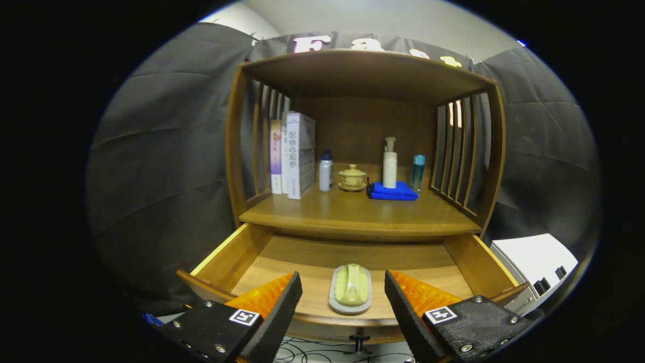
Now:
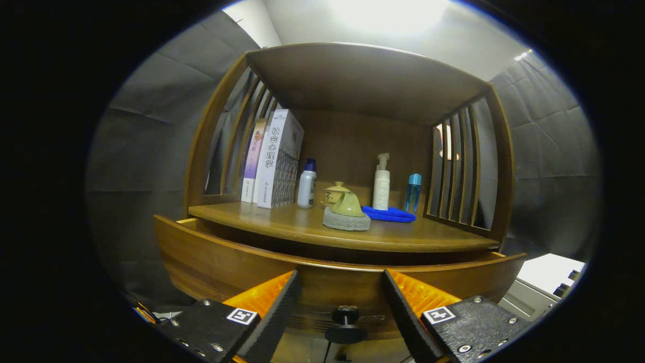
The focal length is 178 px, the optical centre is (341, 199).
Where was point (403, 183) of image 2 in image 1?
[409, 160]
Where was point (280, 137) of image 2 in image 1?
[298, 140]
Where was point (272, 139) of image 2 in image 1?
[291, 142]
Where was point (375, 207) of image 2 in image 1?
[385, 184]
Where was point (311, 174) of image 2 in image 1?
[328, 163]
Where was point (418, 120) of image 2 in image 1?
[423, 102]
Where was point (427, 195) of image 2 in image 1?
[431, 170]
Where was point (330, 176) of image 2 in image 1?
[343, 156]
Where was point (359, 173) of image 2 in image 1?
[369, 152]
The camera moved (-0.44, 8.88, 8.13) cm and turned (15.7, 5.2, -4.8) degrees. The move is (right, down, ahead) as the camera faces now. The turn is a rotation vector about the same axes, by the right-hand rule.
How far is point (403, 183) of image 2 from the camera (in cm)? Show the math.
Match in image 1: (409, 160)
Lens distortion: too large to triangulate
Depth by eye ~ 56.5 cm
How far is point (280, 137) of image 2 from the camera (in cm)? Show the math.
Match in image 1: (298, 140)
Lens distortion: too large to triangulate
Depth by eye ~ 34.1 cm
